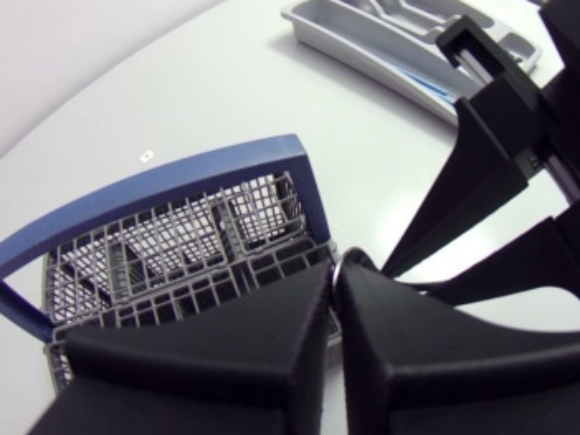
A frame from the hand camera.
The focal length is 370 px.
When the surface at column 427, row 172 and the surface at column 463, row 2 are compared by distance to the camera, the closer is the surface at column 427, row 172.
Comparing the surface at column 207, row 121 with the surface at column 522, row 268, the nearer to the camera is the surface at column 522, row 268.
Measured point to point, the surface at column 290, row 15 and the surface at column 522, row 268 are 54 cm apart.
